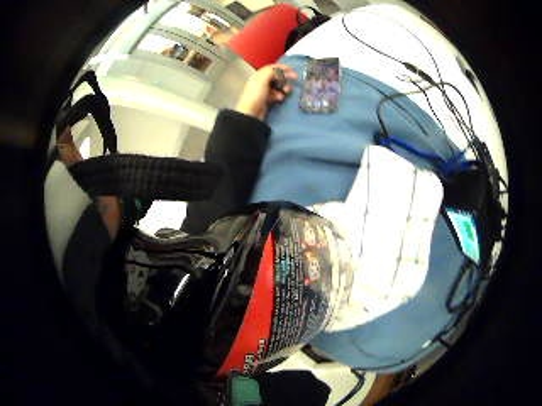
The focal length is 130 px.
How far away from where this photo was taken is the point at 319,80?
0.159 m

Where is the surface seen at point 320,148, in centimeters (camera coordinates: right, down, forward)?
(6.3, -6.5, 17.1)

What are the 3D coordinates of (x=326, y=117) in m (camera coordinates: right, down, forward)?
(0.076, -0.117, 0.171)

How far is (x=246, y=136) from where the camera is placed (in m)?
0.197

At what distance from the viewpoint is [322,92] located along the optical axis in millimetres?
163

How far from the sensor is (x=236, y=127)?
188mm

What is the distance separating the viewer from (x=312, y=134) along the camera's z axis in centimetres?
18.1

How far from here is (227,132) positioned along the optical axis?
18.9 centimetres

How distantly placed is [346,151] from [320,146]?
36 millimetres

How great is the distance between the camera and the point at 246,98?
0.631 feet

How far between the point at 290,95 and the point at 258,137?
102 millimetres

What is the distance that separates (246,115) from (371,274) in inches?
12.08

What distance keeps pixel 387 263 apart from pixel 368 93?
234mm

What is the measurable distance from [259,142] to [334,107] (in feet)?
0.434

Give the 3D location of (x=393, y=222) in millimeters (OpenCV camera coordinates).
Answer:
(151, 35, 128)

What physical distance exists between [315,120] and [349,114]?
2.07 inches

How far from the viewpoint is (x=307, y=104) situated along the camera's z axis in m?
0.180

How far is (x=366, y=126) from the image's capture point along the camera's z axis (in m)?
0.140
